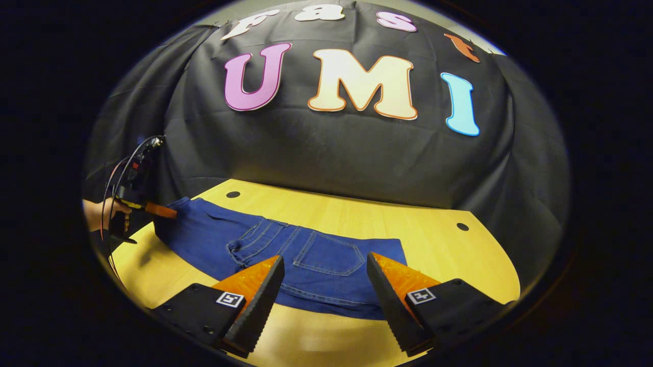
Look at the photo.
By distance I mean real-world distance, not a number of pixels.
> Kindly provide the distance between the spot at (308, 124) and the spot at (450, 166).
0.609m.
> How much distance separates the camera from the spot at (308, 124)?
0.575m.
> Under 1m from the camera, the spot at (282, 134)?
Yes.
